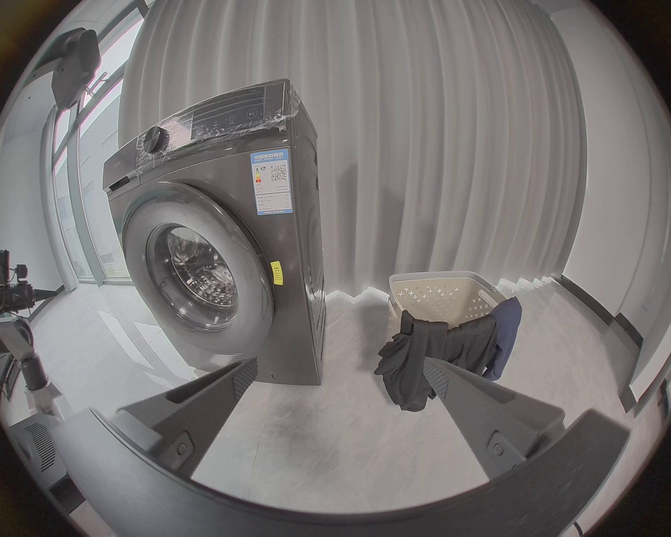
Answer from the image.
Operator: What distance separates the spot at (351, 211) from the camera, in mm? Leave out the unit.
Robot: 829
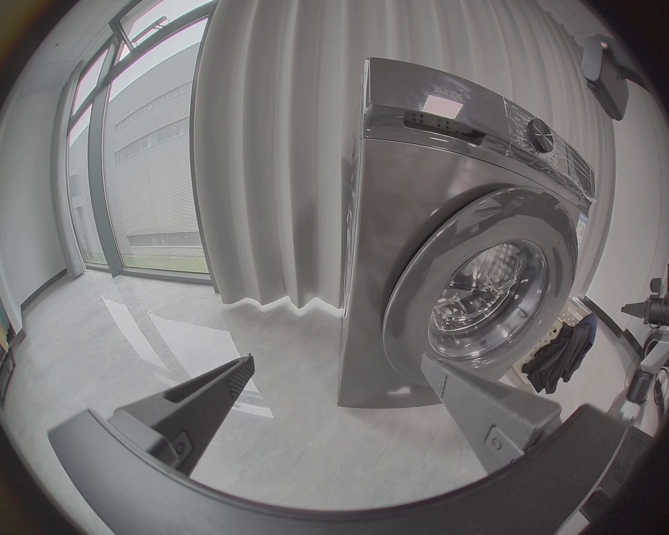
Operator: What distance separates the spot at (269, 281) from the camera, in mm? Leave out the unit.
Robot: 909
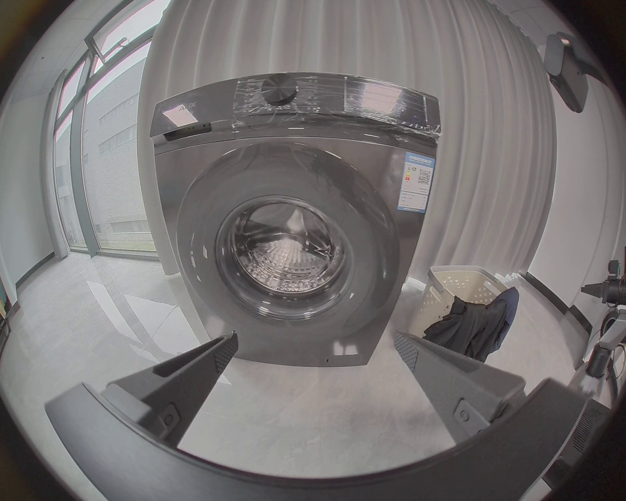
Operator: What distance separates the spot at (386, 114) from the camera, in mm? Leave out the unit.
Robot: 220
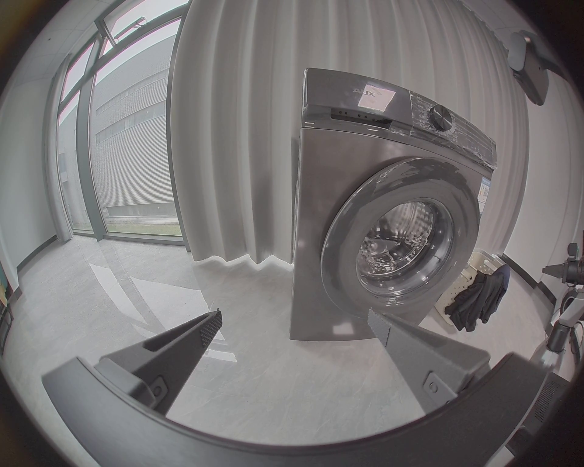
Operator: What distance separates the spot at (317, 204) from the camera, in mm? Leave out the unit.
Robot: 318
